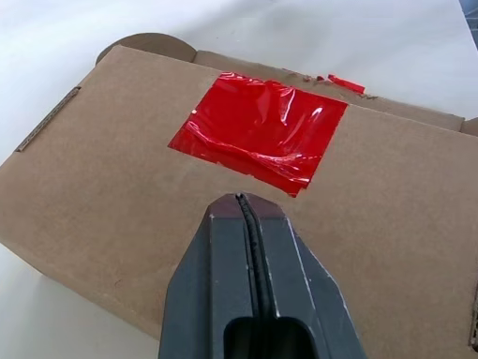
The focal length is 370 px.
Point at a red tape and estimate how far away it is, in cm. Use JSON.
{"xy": [267, 130], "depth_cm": 12.3}
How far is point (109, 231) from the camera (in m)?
0.107
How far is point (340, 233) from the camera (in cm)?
10.1
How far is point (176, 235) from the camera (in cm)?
10.4
